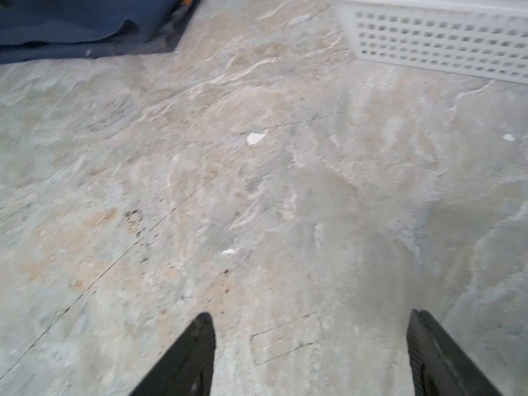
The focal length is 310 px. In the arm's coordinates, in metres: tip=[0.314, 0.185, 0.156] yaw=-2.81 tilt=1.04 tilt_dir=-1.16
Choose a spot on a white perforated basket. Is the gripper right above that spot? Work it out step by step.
White perforated basket: pixel (523, 46)
Spot straight below the gripper: (331, 351)
Error right in the image ~ 0.171 m
Error up in the image ~ 0.201 m
Image right, in the arm's axes = (cos(yaw), sin(yaw)) = (cos(-2.81), sin(-2.81)) = (-0.946, -0.326)
Image up, in the arm's axes = (-sin(yaw), cos(yaw)) = (0.326, -0.946)
Move = error right * image right + error up * image up = 0.171 * (-0.946, -0.326) + 0.201 * (0.326, -0.946) = (-0.096, -0.246) m
New position = tip + move = (0.314, 0.185) + (-0.096, -0.246) = (0.218, -0.061) m
Distance to move = sqrt((-0.096)**2 + (-0.246)**2) = 0.264 m
Lined up (within 0.02 m)? 0.264 >= 0.02, so no
